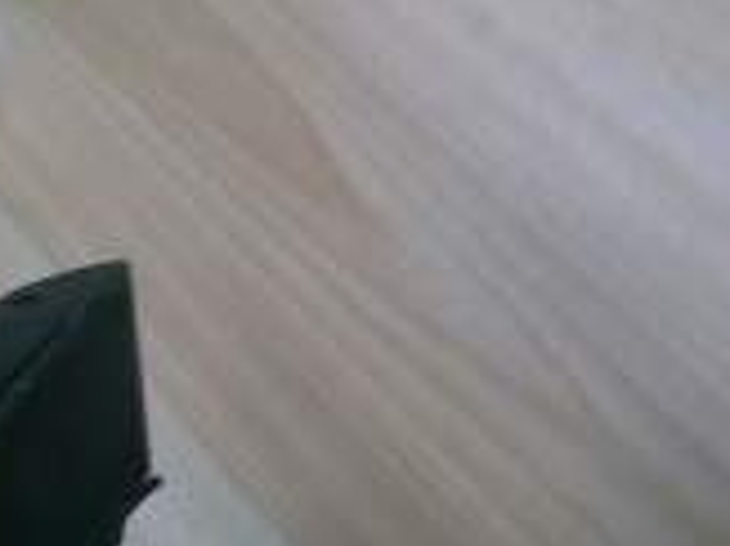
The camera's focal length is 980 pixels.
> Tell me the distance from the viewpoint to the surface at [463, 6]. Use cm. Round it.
Roughly 16 cm
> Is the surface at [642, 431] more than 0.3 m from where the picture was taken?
No
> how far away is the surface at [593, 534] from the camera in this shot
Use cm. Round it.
Roughly 12 cm
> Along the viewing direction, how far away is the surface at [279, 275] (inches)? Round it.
Roughly 6 in
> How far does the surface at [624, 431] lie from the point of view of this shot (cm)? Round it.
Roughly 12 cm
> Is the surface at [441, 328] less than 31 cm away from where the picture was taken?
Yes
